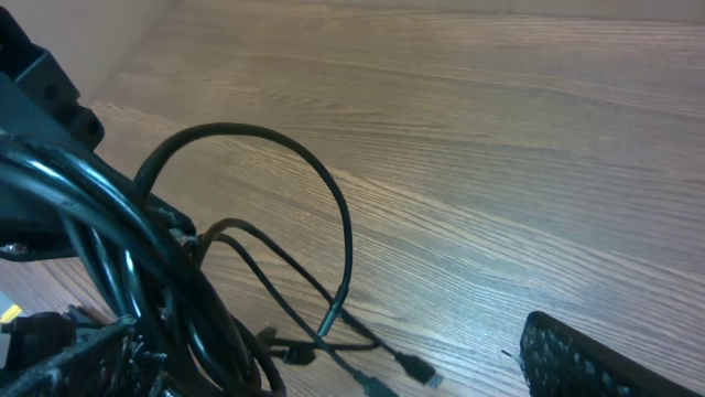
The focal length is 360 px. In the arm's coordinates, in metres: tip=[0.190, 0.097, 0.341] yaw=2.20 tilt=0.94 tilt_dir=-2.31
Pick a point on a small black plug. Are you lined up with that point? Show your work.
Small black plug: at (420, 369)
Where the gripper would land if lowered straight down: (434, 372)
Gap right in the picture ≈ -0.015 m
Gap up in the picture ≈ 0.003 m
Picture right, in the arm's axes = (cos(yaw), sin(yaw)) = (cos(2.20), sin(2.20)) = (-0.589, 0.808)
Picture up, in the arm's axes = (-sin(yaw), cos(yaw)) = (-0.808, -0.589)
Move = gap right × picture right + gap up × picture up = -0.015 × (-0.589, 0.808) + 0.003 × (-0.808, -0.589) = (0.006, -0.014) m
New position = tip + move = (0.190, 0.097) + (0.006, -0.014) = (0.196, 0.083) m
Distance to move = √(0.006² + (-0.014)²) = 0.015 m
Lined up (within 0.02 m)? 0.015 < 0.02, so yes
